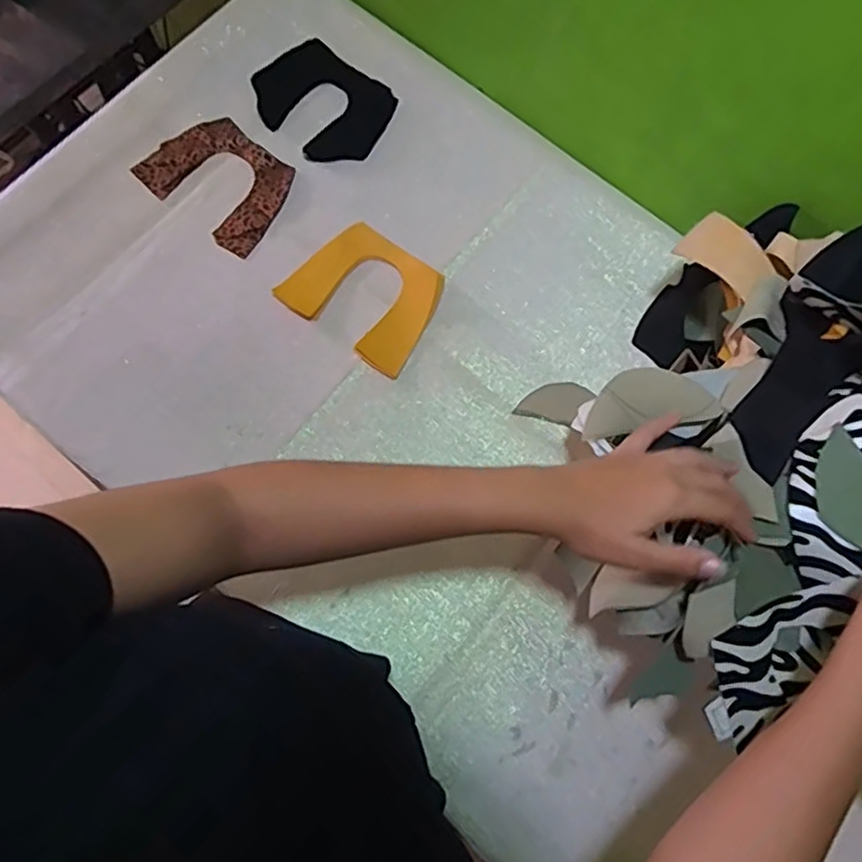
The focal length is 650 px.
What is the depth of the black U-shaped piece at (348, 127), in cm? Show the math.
Endpoints: (254, 73), (370, 153)
Actual size ≈ 16.1 cm
Apparent size = sqrt((370 - 254)^2 + (153 - 73)^2) = 141 px
Distance = focal length * actual size / apparent size = 650 * 16.1 / 141 = 74.2 cm
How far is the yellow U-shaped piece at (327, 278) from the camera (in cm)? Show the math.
Endpoints: (273, 288), (399, 376)
Actual size ≈ 16.0 cm
Apparent size = sqrt((399 - 273)^2 + (376 - 288)^2) = 154 px
Distance = focal length * actual size / apparent size = 650 * 16.0 / 154 = 67.5 cm
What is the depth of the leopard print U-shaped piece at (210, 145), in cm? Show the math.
Endpoints: (160, 144), (268, 228)
Actual size ≈ 15.1 cm
Apparent size = sqrt((268 - 160)^2 + (228 - 144)^2) = 137 px
Distance = focal length * actual size / apparent size = 650 * 15.1 / 137 = 71.6 cm
